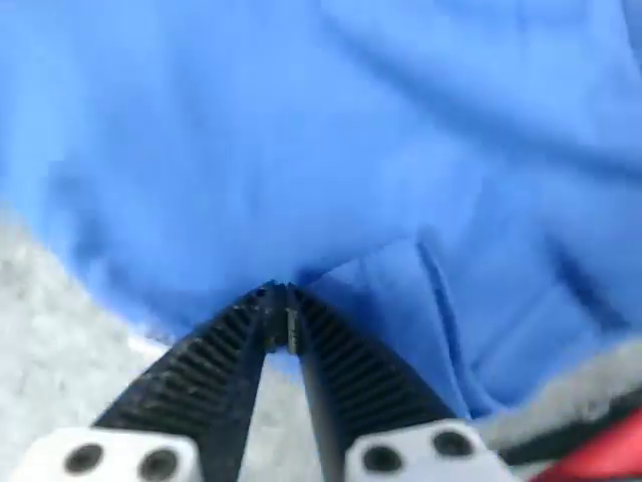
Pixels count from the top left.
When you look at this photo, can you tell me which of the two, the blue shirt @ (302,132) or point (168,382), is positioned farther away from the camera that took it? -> The blue shirt @ (302,132)
